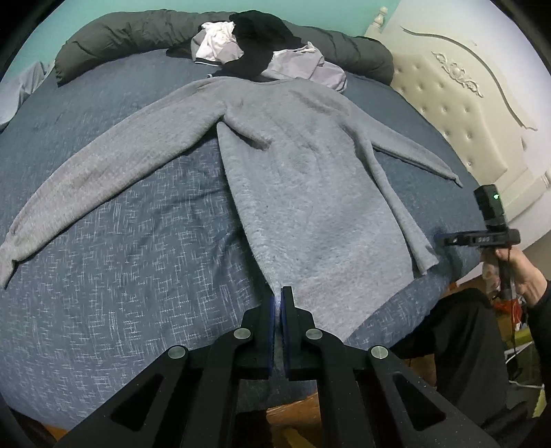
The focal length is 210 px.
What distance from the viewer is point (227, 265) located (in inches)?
9.57

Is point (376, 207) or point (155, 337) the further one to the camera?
point (376, 207)

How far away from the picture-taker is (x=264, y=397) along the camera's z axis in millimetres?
180

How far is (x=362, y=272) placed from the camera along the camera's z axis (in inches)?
10.05

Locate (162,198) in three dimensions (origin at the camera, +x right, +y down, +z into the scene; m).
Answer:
(-0.157, -0.051, 0.262)

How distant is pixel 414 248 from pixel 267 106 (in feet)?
1.383

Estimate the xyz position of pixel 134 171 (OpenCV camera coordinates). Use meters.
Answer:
(-0.213, -0.096, 0.258)

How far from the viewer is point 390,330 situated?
0.835ft

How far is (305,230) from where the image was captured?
0.277m

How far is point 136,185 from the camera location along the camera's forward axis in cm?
25.7

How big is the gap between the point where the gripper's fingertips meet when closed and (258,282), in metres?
0.116

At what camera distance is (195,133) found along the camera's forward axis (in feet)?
1.016

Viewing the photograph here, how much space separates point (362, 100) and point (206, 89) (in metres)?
0.618

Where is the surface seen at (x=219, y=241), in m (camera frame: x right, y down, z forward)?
(-0.069, 0.008, 0.255)

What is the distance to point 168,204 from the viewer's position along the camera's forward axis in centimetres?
26.2

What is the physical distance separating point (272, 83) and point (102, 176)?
1.550 ft

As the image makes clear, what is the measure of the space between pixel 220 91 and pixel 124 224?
37.5cm

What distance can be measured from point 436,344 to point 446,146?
0.905 m

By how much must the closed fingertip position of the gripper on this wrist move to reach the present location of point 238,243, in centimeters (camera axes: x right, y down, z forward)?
(-4.6, -2.5, 13.0)

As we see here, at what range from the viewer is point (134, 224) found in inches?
9.16

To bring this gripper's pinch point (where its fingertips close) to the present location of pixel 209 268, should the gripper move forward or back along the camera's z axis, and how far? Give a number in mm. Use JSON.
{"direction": "forward", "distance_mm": 106}

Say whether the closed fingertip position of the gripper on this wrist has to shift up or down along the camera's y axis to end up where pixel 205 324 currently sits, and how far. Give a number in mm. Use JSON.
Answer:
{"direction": "down", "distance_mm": 60}

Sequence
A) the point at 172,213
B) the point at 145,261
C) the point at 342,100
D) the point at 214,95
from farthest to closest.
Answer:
the point at 342,100 → the point at 214,95 → the point at 172,213 → the point at 145,261

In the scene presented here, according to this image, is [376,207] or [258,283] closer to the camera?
[258,283]

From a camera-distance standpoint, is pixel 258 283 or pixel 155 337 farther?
pixel 258 283

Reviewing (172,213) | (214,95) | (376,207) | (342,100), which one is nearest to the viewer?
(172,213)

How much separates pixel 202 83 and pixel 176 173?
11.54 inches
